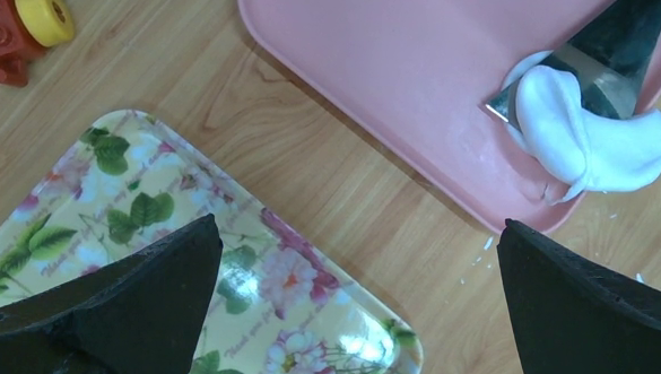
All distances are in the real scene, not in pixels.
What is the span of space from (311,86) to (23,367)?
0.692 feet

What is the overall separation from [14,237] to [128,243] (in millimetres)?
53

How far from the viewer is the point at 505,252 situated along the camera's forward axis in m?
0.141

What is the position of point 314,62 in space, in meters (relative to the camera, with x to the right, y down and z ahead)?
(-0.008, -0.067, 0.262)

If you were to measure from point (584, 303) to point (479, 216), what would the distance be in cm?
18.1

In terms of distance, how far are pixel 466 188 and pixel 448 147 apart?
26mm

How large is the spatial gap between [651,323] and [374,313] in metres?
0.206

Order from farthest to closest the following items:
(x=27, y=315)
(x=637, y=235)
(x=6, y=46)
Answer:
(x=637, y=235) > (x=6, y=46) > (x=27, y=315)

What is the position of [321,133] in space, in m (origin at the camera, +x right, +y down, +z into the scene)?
(-0.004, -0.029, 0.267)

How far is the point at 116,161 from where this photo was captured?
259mm

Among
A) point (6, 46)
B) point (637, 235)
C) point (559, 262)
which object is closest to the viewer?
point (559, 262)

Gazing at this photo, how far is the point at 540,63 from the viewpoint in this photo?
256 mm

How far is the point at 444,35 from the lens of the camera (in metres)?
0.264

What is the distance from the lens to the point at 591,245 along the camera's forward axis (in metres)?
0.281

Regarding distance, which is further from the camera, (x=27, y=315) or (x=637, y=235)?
(x=637, y=235)

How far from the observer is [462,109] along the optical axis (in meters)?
0.268

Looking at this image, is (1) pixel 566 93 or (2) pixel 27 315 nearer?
(2) pixel 27 315

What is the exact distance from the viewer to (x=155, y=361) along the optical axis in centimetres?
10.6

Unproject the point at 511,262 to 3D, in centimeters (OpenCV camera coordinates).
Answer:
(5.1, 2.1, 13.6)

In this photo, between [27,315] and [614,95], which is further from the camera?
[614,95]

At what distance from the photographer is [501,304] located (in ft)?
0.921

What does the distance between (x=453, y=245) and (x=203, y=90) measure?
16.2 centimetres

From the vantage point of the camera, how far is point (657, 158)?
0.245 meters
